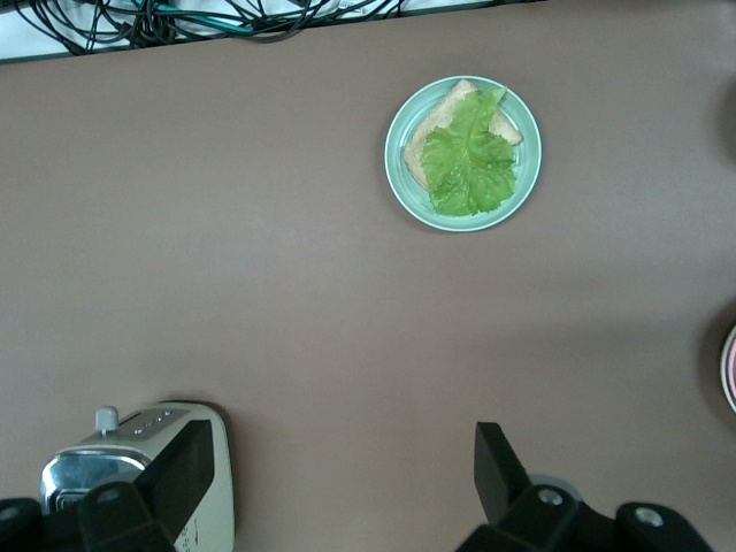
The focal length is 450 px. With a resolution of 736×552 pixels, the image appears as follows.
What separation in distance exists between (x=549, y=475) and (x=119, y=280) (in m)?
0.68

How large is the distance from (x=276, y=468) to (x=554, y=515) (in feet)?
2.05

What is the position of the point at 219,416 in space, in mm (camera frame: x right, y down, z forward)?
(-220, 196, 639)

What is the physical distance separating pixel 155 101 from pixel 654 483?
87.5 cm

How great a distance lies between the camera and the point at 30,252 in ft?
2.23

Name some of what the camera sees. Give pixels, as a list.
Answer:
- toaster (148, 458)

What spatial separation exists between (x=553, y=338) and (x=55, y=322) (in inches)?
29.00

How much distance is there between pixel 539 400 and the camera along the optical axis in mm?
603

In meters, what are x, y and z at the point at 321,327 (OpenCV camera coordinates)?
(-0.071, 0.065, 0.633)

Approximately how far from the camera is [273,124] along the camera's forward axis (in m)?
0.62

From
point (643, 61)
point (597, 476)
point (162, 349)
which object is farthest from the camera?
point (162, 349)

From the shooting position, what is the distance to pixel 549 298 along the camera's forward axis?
1.949 ft

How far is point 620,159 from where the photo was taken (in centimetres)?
57.4

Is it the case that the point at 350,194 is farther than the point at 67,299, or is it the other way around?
the point at 67,299

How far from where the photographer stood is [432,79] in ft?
1.95

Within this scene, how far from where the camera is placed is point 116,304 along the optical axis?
2.192 ft

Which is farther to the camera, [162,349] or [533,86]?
[162,349]

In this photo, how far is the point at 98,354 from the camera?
2.219 feet
